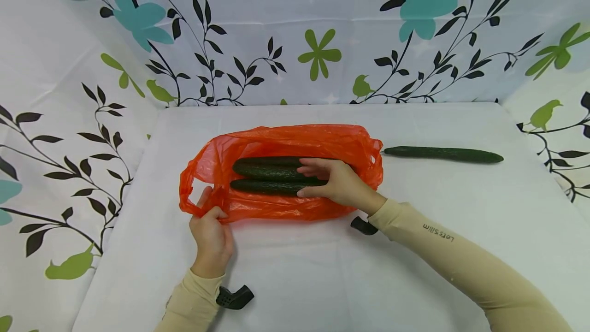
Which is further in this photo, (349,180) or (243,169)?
(243,169)

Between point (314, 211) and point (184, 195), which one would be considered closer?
point (184, 195)

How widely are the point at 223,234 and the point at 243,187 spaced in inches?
5.54

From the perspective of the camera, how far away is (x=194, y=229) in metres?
0.39

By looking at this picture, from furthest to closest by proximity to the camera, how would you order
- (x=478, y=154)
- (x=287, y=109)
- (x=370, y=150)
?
(x=287, y=109) → (x=478, y=154) → (x=370, y=150)

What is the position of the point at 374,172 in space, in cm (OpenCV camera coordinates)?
(14.5, 1.5, 42.7)

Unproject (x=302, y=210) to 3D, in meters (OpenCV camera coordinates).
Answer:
(0.006, 0.097, 0.437)

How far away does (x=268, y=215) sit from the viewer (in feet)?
1.41

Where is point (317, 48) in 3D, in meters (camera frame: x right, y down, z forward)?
(0.043, -0.296, 0.506)

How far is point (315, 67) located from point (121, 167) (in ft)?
1.73

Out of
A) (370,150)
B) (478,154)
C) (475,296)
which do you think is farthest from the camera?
(478,154)

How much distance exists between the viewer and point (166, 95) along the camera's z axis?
24.82 inches

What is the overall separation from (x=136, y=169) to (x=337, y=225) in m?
0.50

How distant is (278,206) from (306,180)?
0.09m

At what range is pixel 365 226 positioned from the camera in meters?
0.41

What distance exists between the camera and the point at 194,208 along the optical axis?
1.271 feet

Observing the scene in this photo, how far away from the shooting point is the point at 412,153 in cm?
54.5

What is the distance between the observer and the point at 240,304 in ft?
1.13

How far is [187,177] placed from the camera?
356mm

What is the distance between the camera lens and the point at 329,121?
0.64m

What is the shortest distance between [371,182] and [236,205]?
0.932ft

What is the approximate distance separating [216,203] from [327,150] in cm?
24.4

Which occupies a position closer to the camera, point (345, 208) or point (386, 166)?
point (345, 208)
